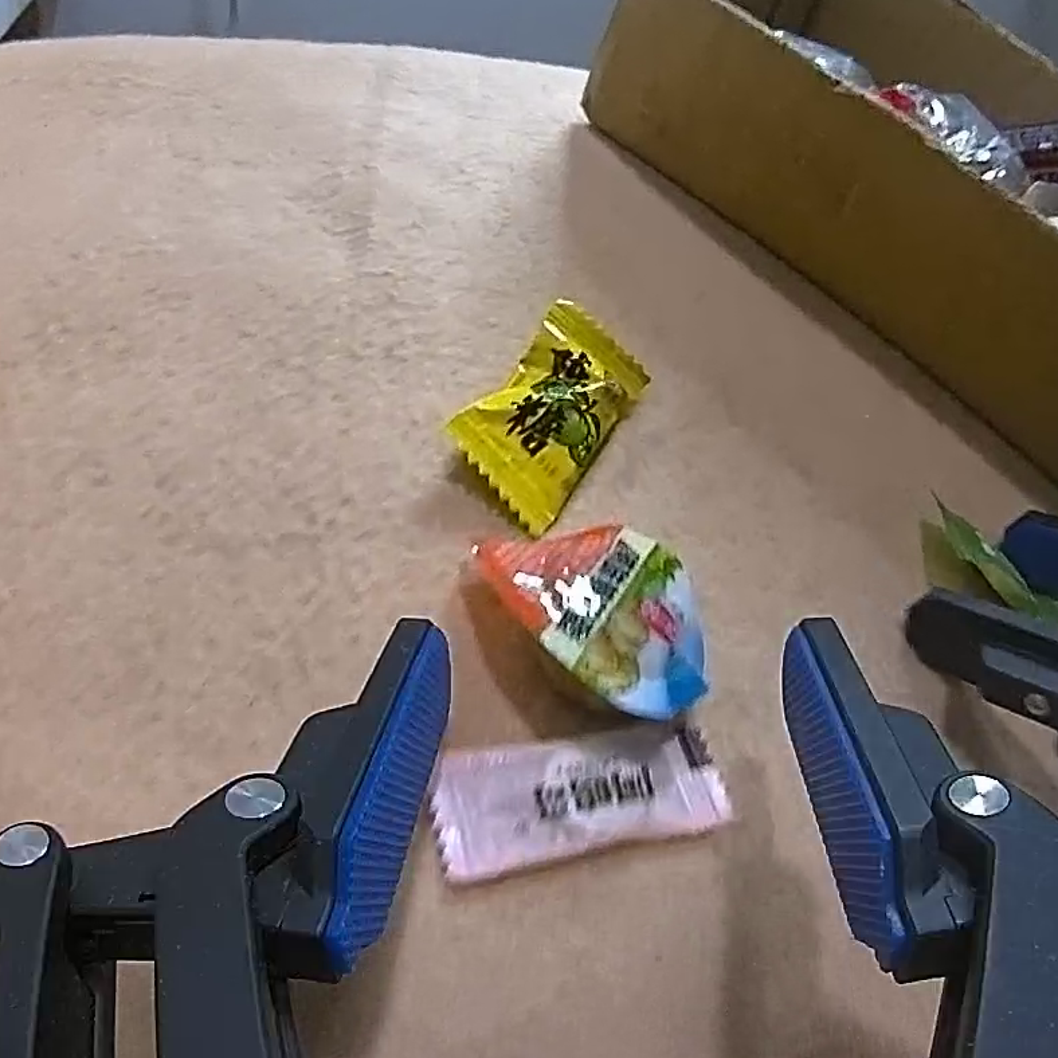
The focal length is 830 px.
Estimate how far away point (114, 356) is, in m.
0.149
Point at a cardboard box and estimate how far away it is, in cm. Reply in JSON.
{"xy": [949, 269], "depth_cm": 19.9}
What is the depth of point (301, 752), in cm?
8.5
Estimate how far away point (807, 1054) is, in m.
0.106
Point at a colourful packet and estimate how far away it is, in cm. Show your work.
Pixel: (539, 433)
Edges: (509, 379), (596, 456)
Apparent size = √((596 − 509)² + (456 − 379)²) = 116 px
Physical size ≈ 2.3 cm
Depth = focal length × physical size / apparent size = 830 × 2.3 / 116 = 16.5 cm
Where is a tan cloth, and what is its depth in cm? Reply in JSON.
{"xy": [2, 450], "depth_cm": 12.7}
